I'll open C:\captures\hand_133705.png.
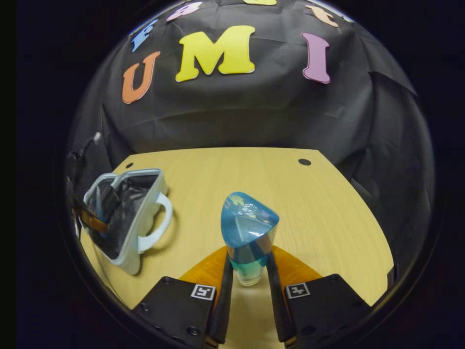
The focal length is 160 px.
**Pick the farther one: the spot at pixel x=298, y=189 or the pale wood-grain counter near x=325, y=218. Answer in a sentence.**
Of the pair the spot at pixel x=298, y=189 and the pale wood-grain counter near x=325, y=218, the one farther out is the spot at pixel x=298, y=189.

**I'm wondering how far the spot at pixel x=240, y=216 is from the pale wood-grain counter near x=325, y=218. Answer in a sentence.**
The distance separating the pale wood-grain counter near x=325, y=218 and the spot at pixel x=240, y=216 is roughly 35.0 cm.

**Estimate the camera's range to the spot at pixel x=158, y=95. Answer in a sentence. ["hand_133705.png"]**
The spot at pixel x=158, y=95 is at a depth of 60.6 cm.

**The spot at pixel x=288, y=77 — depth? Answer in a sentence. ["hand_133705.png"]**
The distance between the lens and the spot at pixel x=288, y=77 is 49.7 cm.

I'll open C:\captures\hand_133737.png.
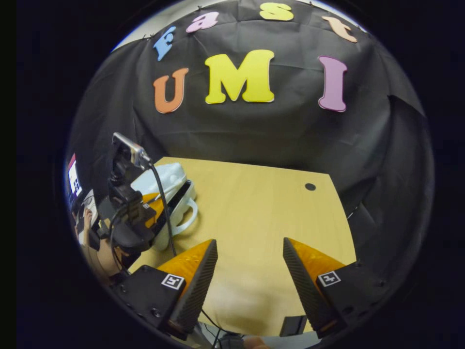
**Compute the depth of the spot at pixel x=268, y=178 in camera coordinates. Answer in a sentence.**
The camera is separated from the spot at pixel x=268, y=178 by 74.4 cm.

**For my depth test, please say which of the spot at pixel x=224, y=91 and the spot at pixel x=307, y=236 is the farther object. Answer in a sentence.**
Of the spot at pixel x=224, y=91 and the spot at pixel x=307, y=236, the more distant from the viewpoint is the spot at pixel x=224, y=91.

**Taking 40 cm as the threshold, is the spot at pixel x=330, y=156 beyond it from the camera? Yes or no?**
yes

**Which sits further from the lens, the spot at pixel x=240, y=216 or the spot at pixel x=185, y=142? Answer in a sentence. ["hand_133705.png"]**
Comparing the spot at pixel x=185, y=142 with the spot at pixel x=240, y=216, the object at greater depth is the spot at pixel x=185, y=142.

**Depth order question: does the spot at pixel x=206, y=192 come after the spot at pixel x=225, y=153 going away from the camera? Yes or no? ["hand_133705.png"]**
no

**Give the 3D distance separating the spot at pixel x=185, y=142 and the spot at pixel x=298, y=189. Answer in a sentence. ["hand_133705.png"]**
Taking depth into account, the spot at pixel x=185, y=142 and the spot at pixel x=298, y=189 are 59.1 cm apart.

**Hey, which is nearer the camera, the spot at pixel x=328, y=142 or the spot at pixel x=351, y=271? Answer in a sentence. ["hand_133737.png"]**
Between the spot at pixel x=328, y=142 and the spot at pixel x=351, y=271, the one closer to the camera is the spot at pixel x=351, y=271.

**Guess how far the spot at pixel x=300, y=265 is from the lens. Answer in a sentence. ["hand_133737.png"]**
The scene depth at the spot at pixel x=300, y=265 is 8.6 cm.

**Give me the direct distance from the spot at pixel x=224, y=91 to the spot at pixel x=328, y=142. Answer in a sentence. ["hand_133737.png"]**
The straight-line distance between the spot at pixel x=224, y=91 and the spot at pixel x=328, y=142 is 61.2 cm.

